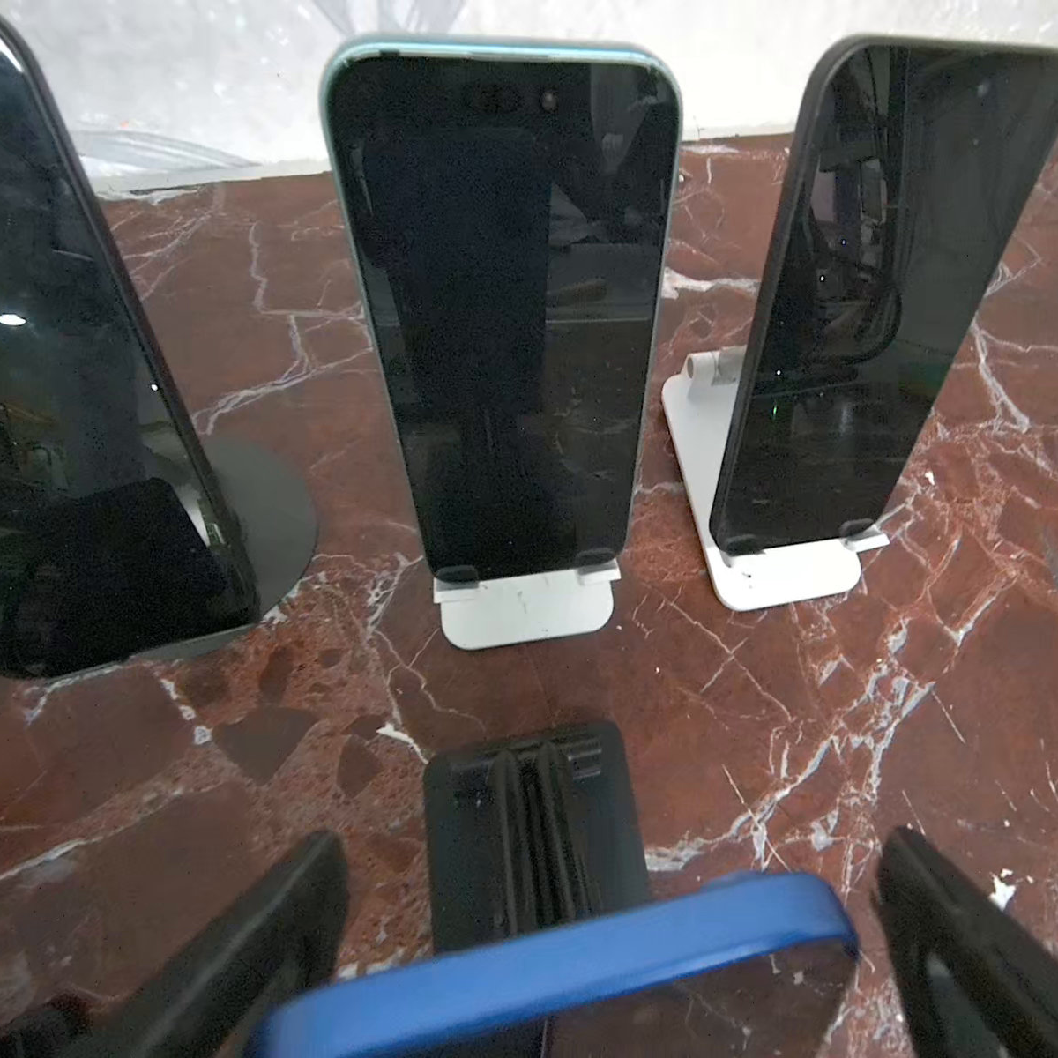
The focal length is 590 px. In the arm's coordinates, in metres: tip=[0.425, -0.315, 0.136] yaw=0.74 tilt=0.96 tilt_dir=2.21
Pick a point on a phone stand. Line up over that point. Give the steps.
Phone stand: at (554, 604)
Where the gripper would land: (612, 860)
Error right in the picture ≈ -0.007 m
Error up in the picture ≈ 0.083 m
Picture right, in the arm's axes = (cos(yaw), sin(yaw)) = (cos(0.74), sin(0.74)) = (0.738, 0.674)
Picture up, in the arm's axes = (-sin(yaw), cos(yaw)) = (-0.674, 0.738)
Move = error right × picture right + error up × picture up = -0.007 × (0.738, 0.674) + 0.083 × (-0.674, 0.738) = (-0.061, 0.057) m
Goal = tip + move = (0.425, -0.315) + (-0.061, 0.057) = (0.364, -0.258) m
Distance to move = √((-0.061)² + 0.057²) = 0.083 m
Lined up before moving (within 0.02 m)? 0.083 ≥ 0.02, so no
